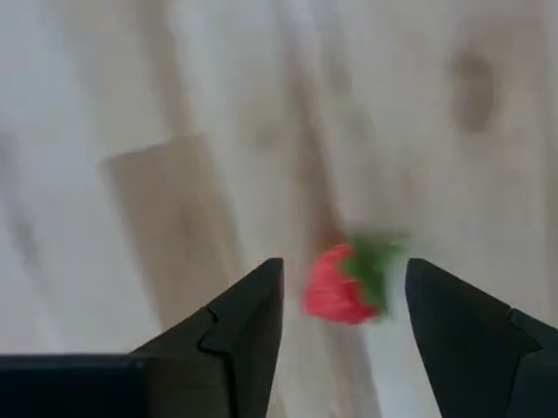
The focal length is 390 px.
**Question:** What distance is the point at x=379, y=225 from the camera at in cm? Tell me briefly.
**Answer:** It's 16.0 centimetres away.

**Question:** Depth to the point at x=555, y=123, please. In cm, please. Tell me briefly.
**Answer:** Maybe 15.1 centimetres.

**Question:** Any idea how far the point at x=251, y=314 is from the point at x=555, y=123 in cm? Tell me briefly.
**Answer:** That's roughly 15.4 centimetres.

**Question:** What's the distance to the point at x=185, y=139 from the camera position in cm? Tell me briefly.
**Answer:** 15.6 centimetres from the camera.

**Question:** Report the depth value at the point at x=127, y=88. In cm, please. Tell me briefly.
**Answer:** Roughly 15.4 centimetres.

**Question:** distance camera the point at x=479, y=228
In cm, please. Tell me briefly.
**Answer:** 15.9 centimetres from the camera.

